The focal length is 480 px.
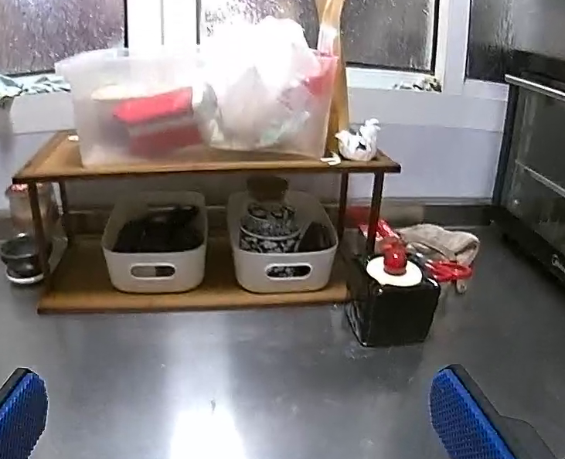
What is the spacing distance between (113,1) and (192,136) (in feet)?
1.098

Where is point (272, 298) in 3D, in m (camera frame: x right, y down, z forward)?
(-0.013, 0.091, 0.624)

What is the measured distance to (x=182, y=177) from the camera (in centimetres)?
76.5

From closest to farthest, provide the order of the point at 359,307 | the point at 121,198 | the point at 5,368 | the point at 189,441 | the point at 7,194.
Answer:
1. the point at 189,441
2. the point at 5,368
3. the point at 359,307
4. the point at 7,194
5. the point at 121,198

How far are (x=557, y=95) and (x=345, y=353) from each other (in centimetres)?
50.8

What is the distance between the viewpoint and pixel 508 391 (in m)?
0.480

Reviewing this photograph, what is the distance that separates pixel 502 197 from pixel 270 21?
1.845ft

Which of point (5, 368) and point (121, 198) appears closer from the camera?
point (5, 368)

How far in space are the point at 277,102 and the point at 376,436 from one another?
1.241ft

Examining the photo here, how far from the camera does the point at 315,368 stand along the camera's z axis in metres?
0.514

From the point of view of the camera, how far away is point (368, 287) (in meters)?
0.540

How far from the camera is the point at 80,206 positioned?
760 mm

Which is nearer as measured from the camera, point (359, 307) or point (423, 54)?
point (359, 307)

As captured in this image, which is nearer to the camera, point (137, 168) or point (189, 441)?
point (189, 441)

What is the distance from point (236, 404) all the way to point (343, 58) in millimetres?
411

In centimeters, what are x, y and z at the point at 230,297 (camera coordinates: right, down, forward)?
(-6.8, 9.0, 62.1)

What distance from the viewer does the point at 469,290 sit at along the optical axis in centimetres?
67.9

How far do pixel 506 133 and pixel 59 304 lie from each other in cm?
80.0

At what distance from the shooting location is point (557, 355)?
53.7cm

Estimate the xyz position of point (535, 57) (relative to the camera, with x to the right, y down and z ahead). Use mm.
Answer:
(443, -295, 700)

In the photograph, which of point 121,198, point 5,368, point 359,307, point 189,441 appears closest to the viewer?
point 189,441

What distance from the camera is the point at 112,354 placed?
50.9 cm
